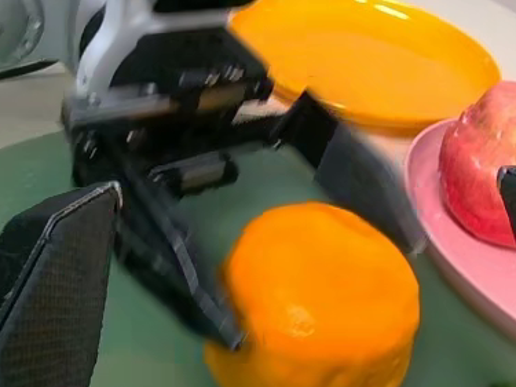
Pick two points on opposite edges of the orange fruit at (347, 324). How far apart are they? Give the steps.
Actual span ≈ 5.6 cm
Edge pixels: (231, 300), (414, 339)
Span in pixels = √((414 − 231)² + (339 − 300)²) = 187 px
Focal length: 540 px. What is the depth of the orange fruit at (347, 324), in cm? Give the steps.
Distance from the camera = focal length × actual span ÷ span in pixels = 540 × 5.6 ÷ 187 = 16.2 cm
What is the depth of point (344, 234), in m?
0.171
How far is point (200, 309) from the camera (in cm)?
14.5
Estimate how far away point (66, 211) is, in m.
0.080
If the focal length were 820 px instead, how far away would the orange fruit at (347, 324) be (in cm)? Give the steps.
Distance from the camera = focal length × actual span ÷ span in pixels = 820 × 5.6 ÷ 187 = 24.6 cm
